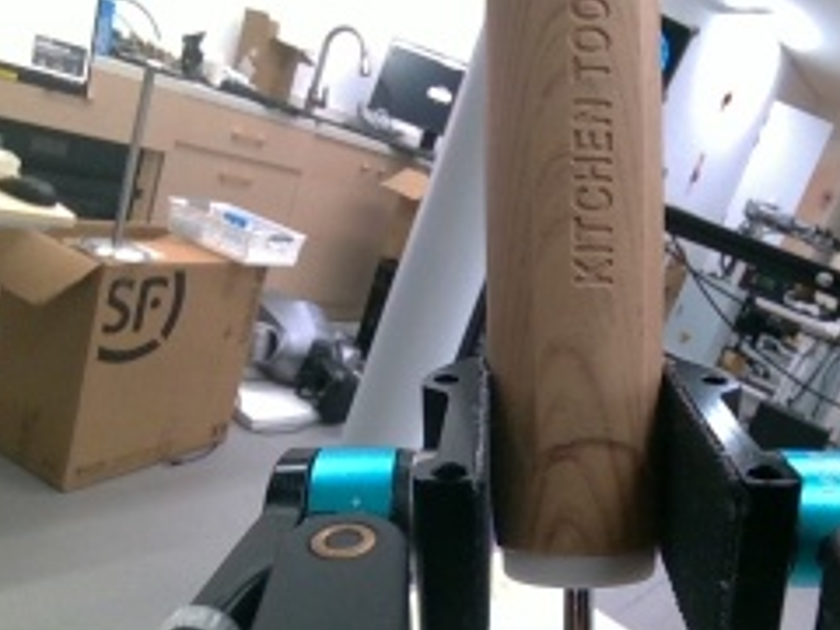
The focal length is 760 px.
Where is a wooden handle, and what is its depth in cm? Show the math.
Position in the image: (575, 208)
Endpoints: (488, 280), (659, 280)
Size in pixels = 659 - 488 = 171 px
True size ≈ 2.3 cm
Depth = focal length · true size / size in pixels = 760 · 2.3 / 171 = 10.2 cm
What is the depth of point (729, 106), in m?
4.864
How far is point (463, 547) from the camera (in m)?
0.080
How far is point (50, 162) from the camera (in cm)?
221.2
